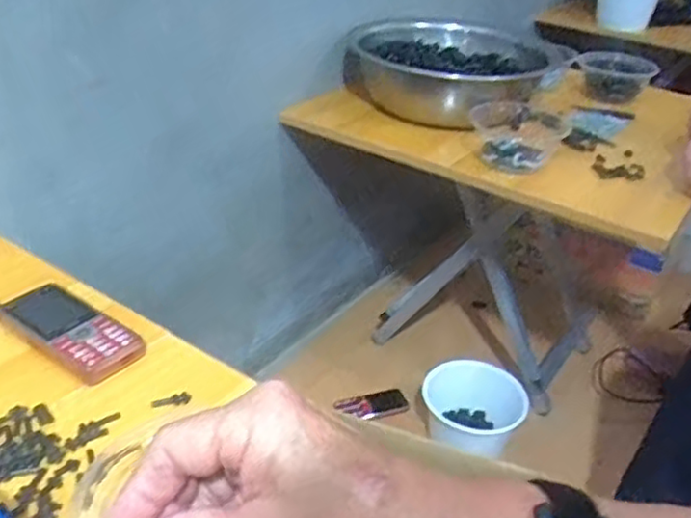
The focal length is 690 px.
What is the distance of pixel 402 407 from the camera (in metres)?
1.268

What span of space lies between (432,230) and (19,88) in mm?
773

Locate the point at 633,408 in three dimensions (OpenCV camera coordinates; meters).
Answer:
(0.549, 0.284, 1.300)

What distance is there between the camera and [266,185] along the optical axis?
113.1 centimetres

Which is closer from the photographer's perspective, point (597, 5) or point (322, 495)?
point (322, 495)

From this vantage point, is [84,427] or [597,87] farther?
[597,87]

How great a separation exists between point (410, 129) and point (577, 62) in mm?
399

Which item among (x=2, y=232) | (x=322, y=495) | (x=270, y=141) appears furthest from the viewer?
(x=270, y=141)

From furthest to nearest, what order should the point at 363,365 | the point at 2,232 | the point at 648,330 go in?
the point at 648,330 > the point at 363,365 > the point at 2,232

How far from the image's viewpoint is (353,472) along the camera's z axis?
262mm

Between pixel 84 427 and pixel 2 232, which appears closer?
pixel 84 427

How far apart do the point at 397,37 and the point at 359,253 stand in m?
0.439

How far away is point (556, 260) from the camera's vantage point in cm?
157.5

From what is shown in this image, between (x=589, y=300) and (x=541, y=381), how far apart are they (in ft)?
1.491

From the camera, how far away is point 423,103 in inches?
43.06

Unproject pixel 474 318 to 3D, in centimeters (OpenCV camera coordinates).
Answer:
(29.1, 13.4, 154.2)

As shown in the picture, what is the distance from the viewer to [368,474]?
26.4cm

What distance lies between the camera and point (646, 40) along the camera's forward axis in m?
1.741

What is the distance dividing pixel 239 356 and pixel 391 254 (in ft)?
1.387

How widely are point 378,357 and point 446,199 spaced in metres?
0.388

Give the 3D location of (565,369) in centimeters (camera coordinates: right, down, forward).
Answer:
(44.4, 22.4, 138.0)

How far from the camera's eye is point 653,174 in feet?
3.202

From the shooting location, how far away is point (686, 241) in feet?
5.370
